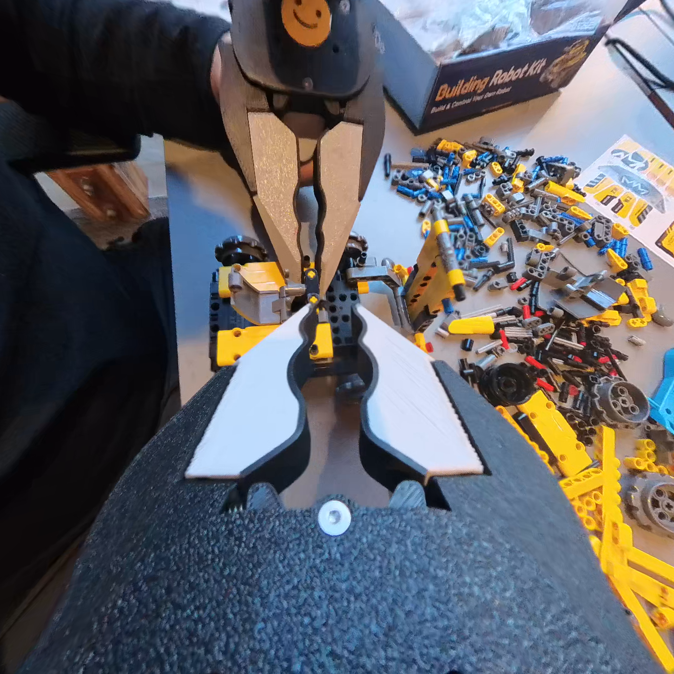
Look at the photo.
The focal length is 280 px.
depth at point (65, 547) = 222 mm.
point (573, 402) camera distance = 220 mm.
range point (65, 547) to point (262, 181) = 312 mm.
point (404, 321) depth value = 204 mm.
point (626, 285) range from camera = 255 mm.
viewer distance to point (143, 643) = 38 mm.
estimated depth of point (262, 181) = 159 mm.
